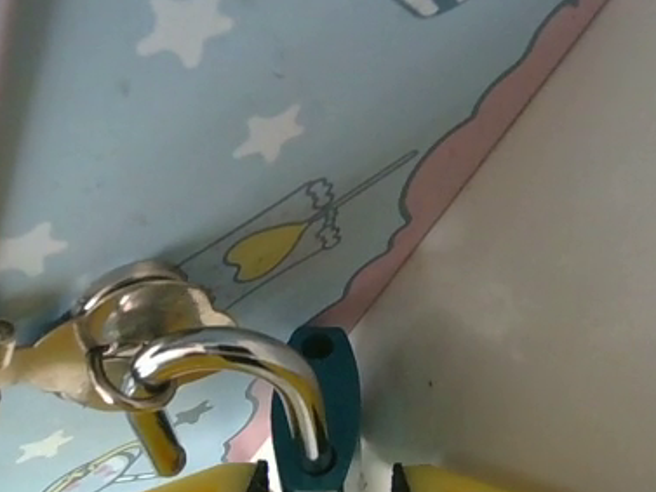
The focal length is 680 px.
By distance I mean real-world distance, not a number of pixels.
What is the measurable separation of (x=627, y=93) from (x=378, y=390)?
2.23 inches

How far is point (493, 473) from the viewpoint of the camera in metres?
0.09

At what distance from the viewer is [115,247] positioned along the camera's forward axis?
0.07 metres

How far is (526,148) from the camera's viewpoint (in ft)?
0.27

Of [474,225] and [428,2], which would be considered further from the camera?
[474,225]

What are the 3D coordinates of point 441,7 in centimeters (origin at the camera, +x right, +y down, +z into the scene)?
(1.0, -2.2, 6.3)

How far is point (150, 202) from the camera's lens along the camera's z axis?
0.06 meters

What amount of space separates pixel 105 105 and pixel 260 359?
3.1 centimetres

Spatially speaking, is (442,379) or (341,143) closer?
(341,143)

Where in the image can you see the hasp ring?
[126, 341]

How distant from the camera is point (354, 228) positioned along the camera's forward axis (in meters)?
0.08

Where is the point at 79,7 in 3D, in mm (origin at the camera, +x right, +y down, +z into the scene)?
(-17, -16, 46)

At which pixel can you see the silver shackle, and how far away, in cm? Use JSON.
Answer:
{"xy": [225, 353], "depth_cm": 6.9}

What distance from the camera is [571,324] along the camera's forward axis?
0.08 meters

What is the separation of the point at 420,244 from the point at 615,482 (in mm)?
39

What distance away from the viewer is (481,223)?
0.09 m

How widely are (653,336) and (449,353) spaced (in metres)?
0.03

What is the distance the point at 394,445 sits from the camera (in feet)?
0.34
